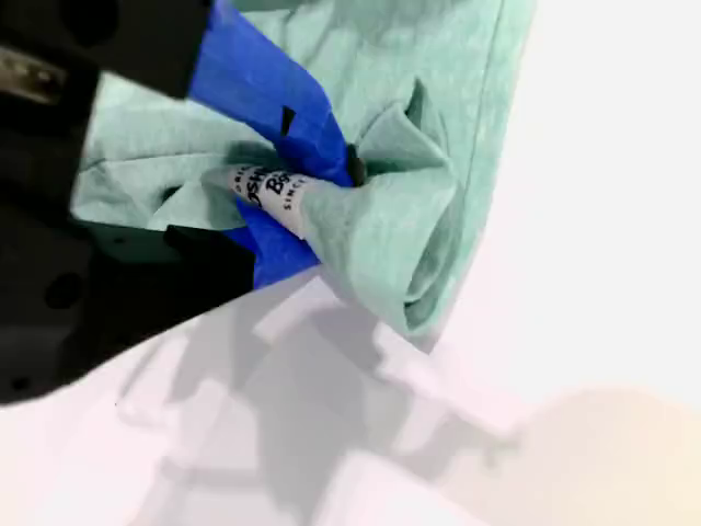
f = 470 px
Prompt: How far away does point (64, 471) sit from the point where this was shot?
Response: 0.191m

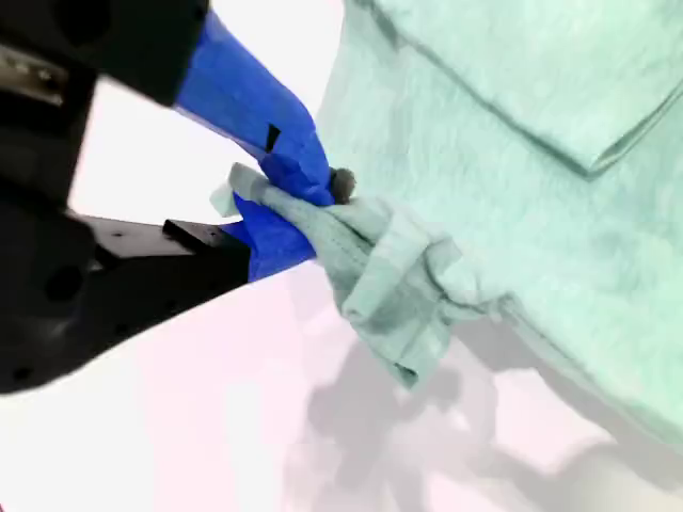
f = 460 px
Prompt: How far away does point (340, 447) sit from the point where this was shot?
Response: 0.169m

